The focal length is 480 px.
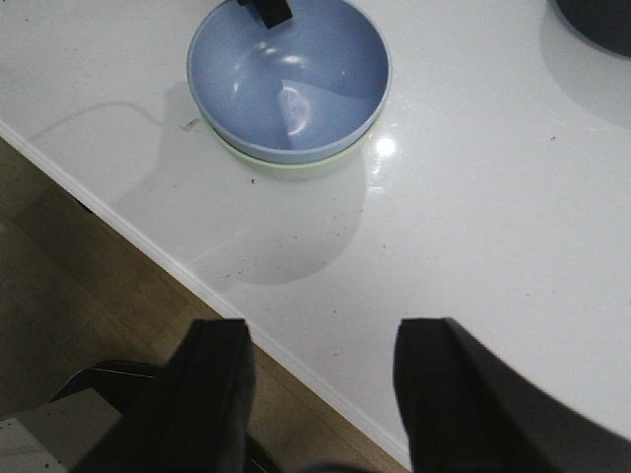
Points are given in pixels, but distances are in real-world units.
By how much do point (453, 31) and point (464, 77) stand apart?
0.053 metres

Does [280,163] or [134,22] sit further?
[134,22]

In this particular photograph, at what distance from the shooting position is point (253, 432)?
101.6cm

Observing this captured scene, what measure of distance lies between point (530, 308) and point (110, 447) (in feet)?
1.065

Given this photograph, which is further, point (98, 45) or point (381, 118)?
point (98, 45)

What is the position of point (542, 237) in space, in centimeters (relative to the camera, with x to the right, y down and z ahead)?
(17.1, 1.0, 36.3)

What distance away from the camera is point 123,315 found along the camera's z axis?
3.746ft

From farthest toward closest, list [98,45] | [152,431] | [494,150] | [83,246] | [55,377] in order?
1. [83,246]
2. [55,377]
3. [98,45]
4. [494,150]
5. [152,431]

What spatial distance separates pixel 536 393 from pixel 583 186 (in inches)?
13.77

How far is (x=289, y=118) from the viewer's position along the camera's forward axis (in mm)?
388

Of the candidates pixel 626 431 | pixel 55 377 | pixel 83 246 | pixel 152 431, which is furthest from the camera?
pixel 83 246

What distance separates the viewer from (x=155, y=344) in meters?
1.116

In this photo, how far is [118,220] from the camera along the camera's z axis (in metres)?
0.370

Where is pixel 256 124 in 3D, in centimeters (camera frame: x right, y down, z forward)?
(-4.3, -7.8, 37.9)

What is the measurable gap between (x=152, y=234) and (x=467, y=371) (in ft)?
1.024

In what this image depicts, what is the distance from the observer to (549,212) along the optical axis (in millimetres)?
372

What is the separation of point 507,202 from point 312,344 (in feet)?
0.605

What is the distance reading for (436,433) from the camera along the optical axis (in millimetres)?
82

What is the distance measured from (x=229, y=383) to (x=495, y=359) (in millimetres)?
50

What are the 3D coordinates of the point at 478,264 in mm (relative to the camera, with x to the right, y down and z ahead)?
(121, 29, 355)

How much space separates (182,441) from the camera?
0.252 feet

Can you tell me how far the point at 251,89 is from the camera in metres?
0.383

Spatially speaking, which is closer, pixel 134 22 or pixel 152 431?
pixel 152 431
